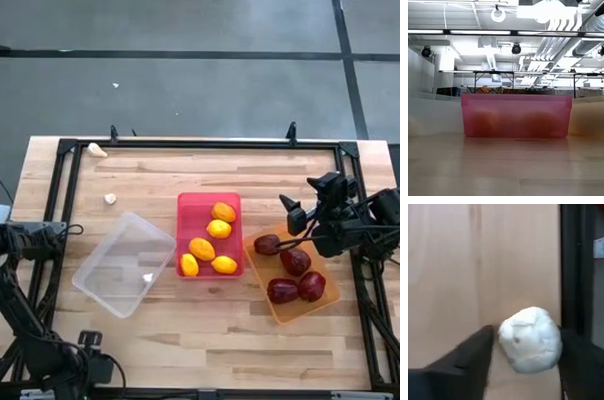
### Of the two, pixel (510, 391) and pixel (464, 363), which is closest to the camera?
The closer one is pixel (464, 363).

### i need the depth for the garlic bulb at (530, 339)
0.088 m, roughly.

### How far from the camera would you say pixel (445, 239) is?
I'd estimate 0.100 m.

